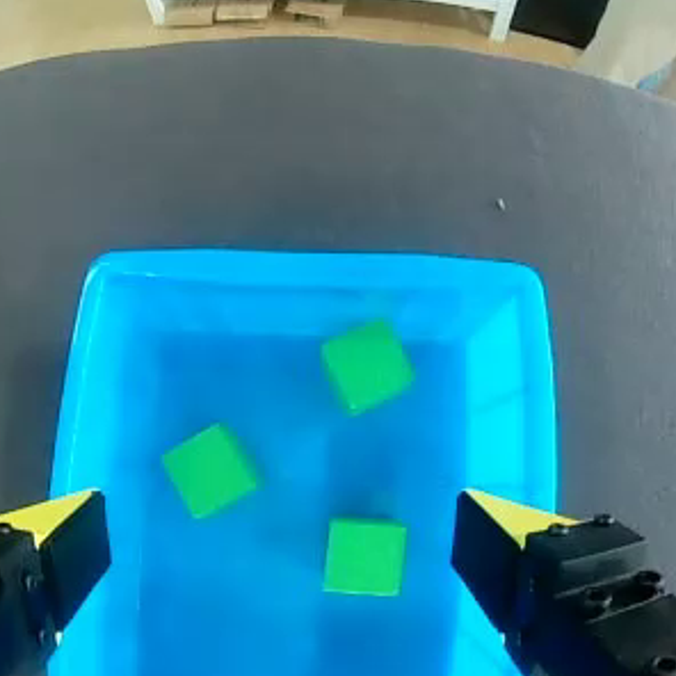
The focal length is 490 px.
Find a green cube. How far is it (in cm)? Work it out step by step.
Location: (208, 469)
Edge pixels: (191, 439), (230, 504)
Span in the image = √((230 − 191)² + (504 − 439)²) = 76 px
Real span ≈ 3.1 cm
Distance = focal length × real span ÷ span in the image = 490 × 3.1 ÷ 76 = 20.0 cm
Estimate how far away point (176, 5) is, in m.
1.27
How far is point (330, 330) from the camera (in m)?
0.21
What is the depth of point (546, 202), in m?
0.25
